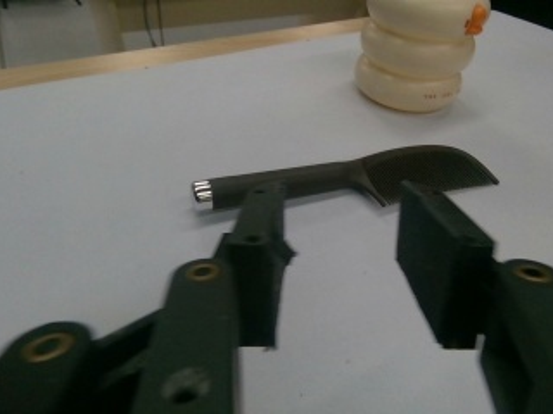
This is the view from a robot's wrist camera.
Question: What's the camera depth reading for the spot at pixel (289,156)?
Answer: 285 mm.

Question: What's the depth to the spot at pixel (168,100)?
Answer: 340 mm.

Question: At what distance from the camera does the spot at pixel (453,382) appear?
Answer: 163 mm.

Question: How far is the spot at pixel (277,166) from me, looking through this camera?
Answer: 275 mm.

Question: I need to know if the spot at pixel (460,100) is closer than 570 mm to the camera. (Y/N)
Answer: Y.

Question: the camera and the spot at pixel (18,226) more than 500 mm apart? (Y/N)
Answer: N.

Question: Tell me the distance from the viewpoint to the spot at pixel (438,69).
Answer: 307 mm.

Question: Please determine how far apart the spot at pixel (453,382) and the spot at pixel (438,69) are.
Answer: 250 mm.

